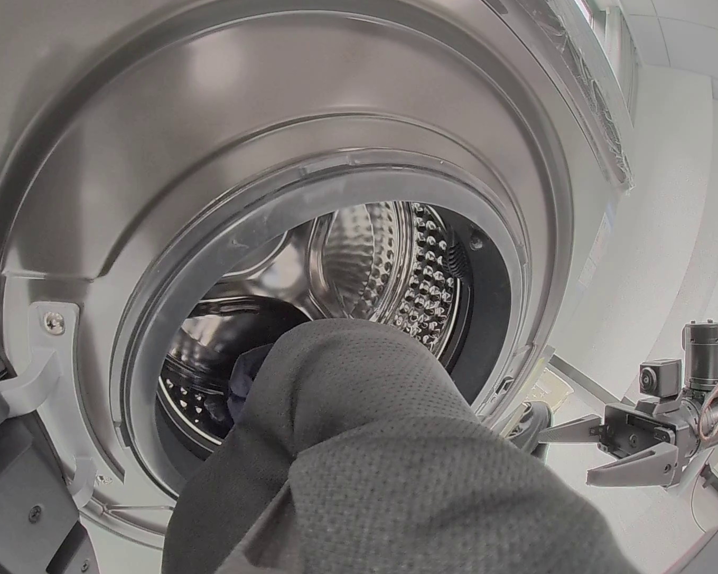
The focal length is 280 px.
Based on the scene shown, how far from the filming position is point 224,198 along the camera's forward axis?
0.300 ft

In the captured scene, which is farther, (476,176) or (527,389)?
(527,389)

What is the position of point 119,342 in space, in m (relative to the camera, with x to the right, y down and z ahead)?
(-0.099, 0.021, 0.087)

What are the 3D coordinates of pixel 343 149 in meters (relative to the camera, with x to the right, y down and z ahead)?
(-0.006, -0.056, 0.107)

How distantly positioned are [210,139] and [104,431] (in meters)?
0.149

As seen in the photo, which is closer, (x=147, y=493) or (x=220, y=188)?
(x=220, y=188)

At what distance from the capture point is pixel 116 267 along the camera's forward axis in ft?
0.265

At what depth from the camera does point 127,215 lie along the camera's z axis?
0.078 m

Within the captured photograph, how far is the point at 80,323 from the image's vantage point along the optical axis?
0.256 ft

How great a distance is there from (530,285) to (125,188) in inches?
11.20

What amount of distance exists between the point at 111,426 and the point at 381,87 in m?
0.206

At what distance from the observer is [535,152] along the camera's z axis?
0.162 metres

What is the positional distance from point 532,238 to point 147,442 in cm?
29.8

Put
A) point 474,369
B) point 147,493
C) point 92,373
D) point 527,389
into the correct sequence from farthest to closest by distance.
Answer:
1. point 527,389
2. point 474,369
3. point 147,493
4. point 92,373

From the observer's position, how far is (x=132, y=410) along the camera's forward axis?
0.319 ft

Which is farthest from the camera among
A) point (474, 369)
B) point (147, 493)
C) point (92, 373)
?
point (474, 369)

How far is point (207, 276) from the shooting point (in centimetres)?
9.7

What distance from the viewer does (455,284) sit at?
0.917 feet

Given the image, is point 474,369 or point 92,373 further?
point 474,369

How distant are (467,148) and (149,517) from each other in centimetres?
33.4

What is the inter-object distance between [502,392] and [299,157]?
1.064ft

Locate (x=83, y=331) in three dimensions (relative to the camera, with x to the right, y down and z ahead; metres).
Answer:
(-0.113, 0.015, 0.079)

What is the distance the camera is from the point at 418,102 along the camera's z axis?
11.6 centimetres
